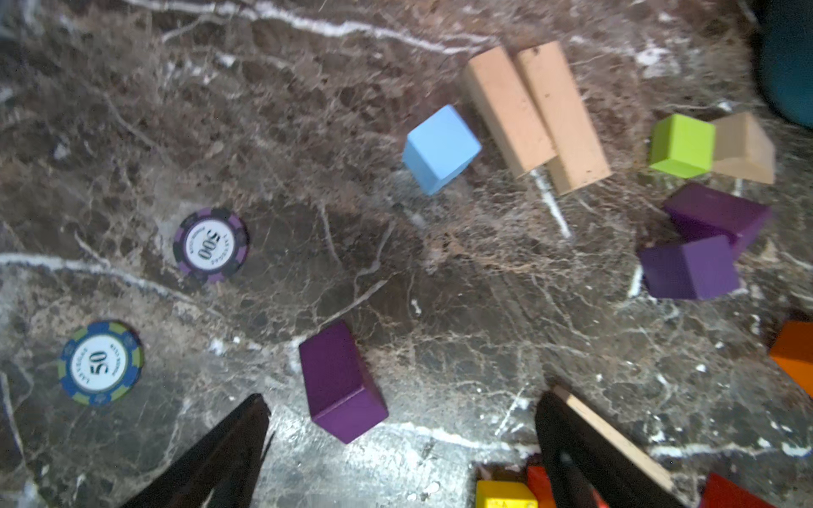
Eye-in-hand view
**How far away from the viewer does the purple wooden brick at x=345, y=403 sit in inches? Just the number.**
5.3

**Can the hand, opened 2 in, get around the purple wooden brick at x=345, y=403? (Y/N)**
Y

